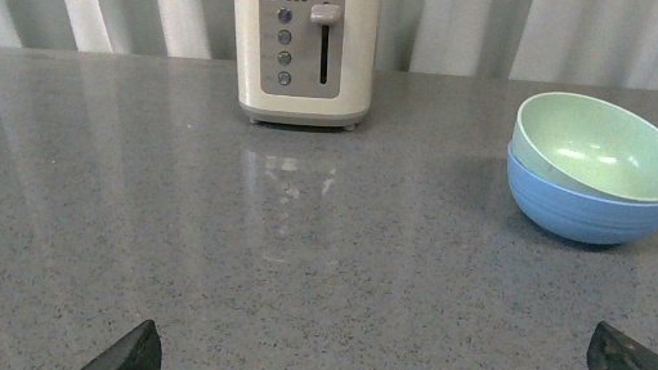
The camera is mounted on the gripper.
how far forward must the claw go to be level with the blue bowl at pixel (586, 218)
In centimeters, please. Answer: 24.3 centimeters
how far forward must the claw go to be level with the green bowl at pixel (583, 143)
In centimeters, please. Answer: 35.2 centimeters
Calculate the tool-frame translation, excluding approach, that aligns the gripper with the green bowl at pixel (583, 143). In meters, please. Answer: right: 0.223 meters and down: 0.089 meters
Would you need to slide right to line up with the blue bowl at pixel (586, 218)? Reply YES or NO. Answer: YES
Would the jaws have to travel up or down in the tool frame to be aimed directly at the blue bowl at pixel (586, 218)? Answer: down
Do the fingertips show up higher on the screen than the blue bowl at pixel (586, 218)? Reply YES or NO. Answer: NO
